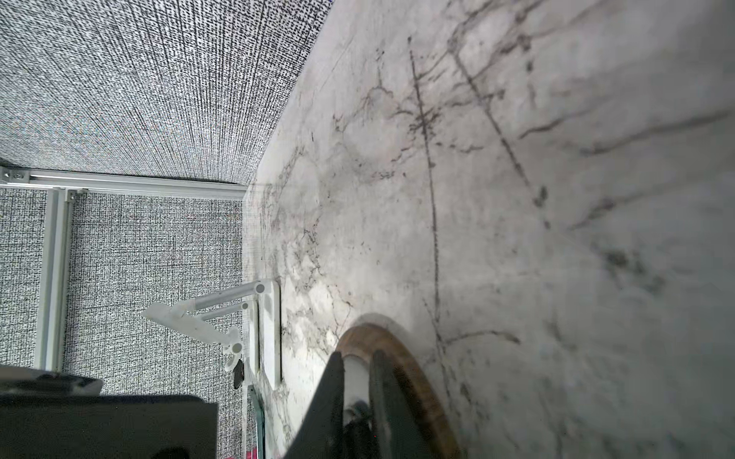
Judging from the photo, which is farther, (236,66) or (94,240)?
(94,240)

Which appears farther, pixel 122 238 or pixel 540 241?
pixel 122 238

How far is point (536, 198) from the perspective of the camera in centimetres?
5.8

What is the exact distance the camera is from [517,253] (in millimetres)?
62

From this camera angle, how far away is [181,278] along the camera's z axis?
2.350 ft

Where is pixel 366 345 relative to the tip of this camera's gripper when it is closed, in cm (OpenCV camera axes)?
(0.3, -0.1, 1.6)

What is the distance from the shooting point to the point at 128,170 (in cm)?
63.9

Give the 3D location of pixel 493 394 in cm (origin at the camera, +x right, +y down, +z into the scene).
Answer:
(3.5, 4.1, 6.6)

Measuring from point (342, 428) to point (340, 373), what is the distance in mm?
14

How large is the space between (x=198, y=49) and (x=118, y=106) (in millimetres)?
219

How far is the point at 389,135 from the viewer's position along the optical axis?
4.30 inches

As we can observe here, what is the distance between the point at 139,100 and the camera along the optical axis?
347 millimetres

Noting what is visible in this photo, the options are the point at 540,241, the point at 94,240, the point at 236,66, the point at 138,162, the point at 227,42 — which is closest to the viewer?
the point at 540,241

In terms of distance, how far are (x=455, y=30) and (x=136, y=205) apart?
87.6cm

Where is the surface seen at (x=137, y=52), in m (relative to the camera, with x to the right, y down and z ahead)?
(-0.221, -0.160, 0.257)

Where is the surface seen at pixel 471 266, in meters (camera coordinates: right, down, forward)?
(0.032, 0.012, 0.073)

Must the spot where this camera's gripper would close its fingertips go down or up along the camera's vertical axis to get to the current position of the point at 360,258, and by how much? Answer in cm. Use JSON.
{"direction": "up", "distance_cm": 3.4}

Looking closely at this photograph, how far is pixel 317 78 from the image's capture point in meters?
0.198

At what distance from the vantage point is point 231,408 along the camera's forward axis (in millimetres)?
730

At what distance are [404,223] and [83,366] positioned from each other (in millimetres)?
902

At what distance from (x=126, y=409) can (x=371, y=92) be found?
5.97 inches

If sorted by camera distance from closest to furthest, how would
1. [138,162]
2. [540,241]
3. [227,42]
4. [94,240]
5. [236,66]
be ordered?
1. [540,241]
2. [227,42]
3. [236,66]
4. [138,162]
5. [94,240]

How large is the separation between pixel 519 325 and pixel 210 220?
2.780ft

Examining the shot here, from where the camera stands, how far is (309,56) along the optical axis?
0.217 m

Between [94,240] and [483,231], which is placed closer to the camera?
[483,231]

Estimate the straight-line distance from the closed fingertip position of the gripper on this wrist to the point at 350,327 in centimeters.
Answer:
3.4

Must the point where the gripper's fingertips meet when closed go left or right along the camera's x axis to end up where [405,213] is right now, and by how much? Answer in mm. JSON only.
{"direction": "right", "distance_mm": 18}
